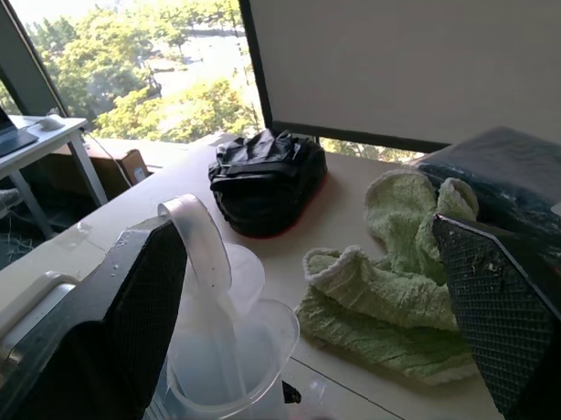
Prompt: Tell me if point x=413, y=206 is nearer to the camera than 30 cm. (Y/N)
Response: N

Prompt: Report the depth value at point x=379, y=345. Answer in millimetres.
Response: about 347 mm

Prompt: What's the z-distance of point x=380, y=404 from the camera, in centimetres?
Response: about 31.9 cm

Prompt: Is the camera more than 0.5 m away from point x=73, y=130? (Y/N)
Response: Y

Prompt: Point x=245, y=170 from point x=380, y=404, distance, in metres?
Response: about 0.343 m

